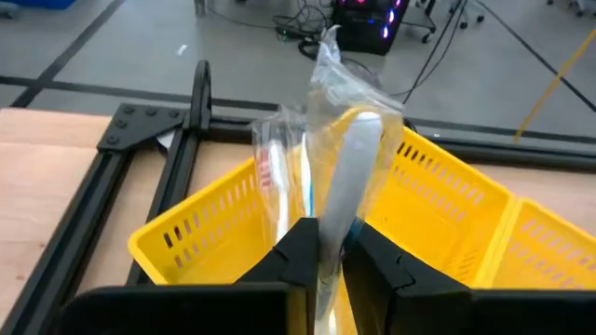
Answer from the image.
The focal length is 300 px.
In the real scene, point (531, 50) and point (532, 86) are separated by 0.77 m, point to point.
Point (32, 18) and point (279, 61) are 1.63 m apart.
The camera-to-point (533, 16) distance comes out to 3.55 m.
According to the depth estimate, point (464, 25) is 3.00 m from the camera.
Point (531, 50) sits 2.87 m from the camera.
